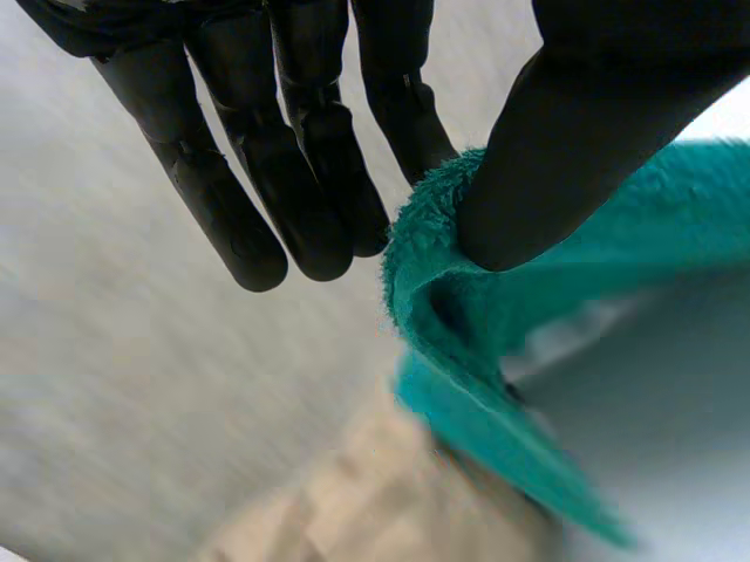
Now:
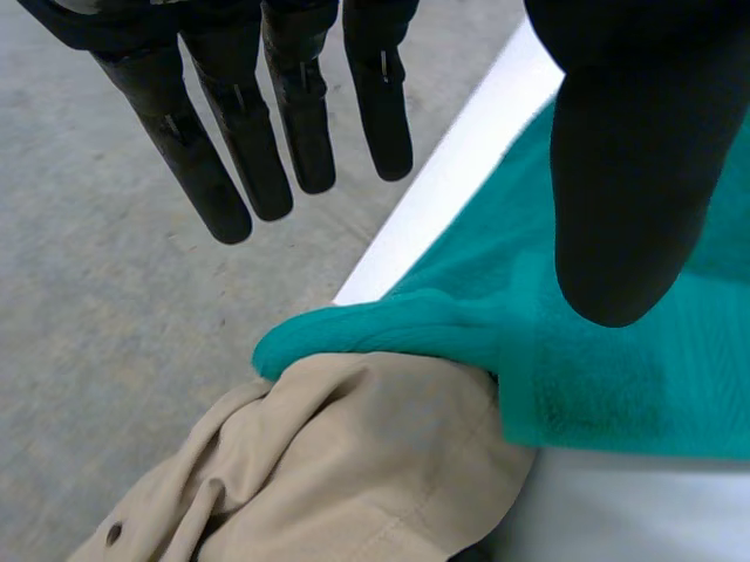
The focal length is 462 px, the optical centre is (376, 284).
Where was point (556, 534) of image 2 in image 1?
out of view
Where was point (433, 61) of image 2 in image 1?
[474, 125]
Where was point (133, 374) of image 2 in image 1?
[206, 397]
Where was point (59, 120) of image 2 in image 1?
[159, 188]
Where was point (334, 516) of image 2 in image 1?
[371, 547]
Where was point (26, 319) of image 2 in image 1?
[127, 350]
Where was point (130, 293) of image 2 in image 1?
[207, 330]
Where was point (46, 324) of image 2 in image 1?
[141, 355]
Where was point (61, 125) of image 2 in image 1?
[160, 193]
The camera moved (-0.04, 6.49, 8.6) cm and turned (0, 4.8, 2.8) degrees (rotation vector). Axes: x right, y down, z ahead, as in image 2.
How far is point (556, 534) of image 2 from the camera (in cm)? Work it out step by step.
Same point in image 1: out of view, so can't triangulate
Estimated depth ≈ 19.5 cm
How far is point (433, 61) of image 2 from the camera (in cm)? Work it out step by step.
Same point in image 1: (474, 125)
Lens distortion: small
Corrected for the turn = (474, 125) rotated by (0, -4.8, -2.8) degrees = (426, 124)
Disparity in y = 124 - 61 = 63 px
Pixels from centre = 124 - 284 = -160 px
Depth = (focal length * move down - pixels from centre * move ahead) / disparity = (462 * 6.49 - (-160) * 8.6) / 63 = (2998.38 - (-1376)) / 63 = 4374.38 / 63 = 69.4 cm
